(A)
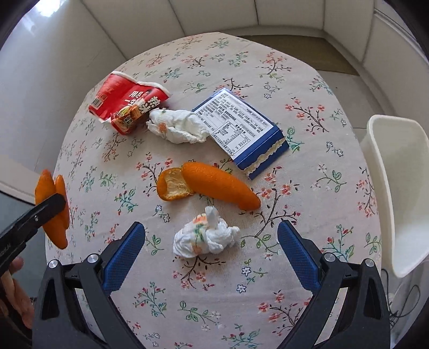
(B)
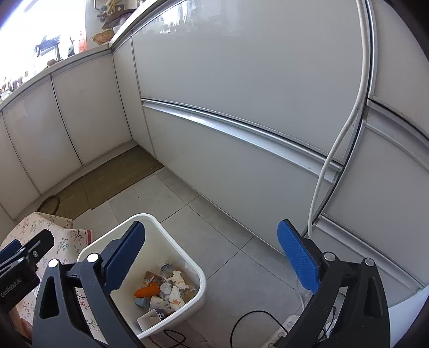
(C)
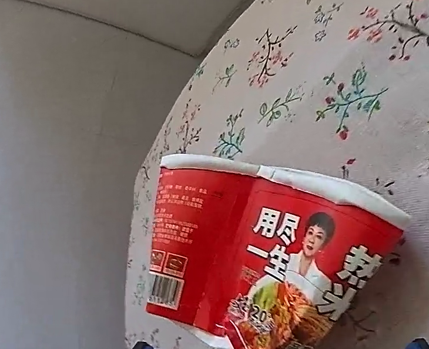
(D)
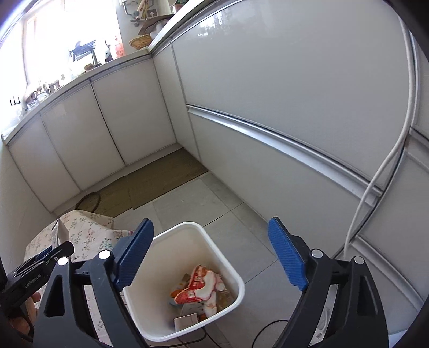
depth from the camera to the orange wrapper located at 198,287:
14.2 inches
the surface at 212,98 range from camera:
18.3 inches
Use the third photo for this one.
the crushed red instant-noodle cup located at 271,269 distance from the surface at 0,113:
26.3 inches
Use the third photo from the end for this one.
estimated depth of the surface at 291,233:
3.4 inches
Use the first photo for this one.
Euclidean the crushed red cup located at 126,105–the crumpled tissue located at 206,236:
8.4 inches
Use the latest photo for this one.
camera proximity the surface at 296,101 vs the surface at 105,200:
The surface at 296,101
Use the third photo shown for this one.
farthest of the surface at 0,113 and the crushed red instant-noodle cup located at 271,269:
The surface at 0,113
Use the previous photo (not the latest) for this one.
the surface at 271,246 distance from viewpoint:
6.3 inches
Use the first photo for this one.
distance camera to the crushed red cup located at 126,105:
8.1 inches
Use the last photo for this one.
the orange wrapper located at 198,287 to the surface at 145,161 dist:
37.7 inches
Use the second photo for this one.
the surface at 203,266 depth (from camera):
19.0 inches
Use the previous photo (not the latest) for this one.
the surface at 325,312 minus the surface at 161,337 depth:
-7.5 inches
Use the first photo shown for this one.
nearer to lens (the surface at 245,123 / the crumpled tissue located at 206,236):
The crumpled tissue located at 206,236
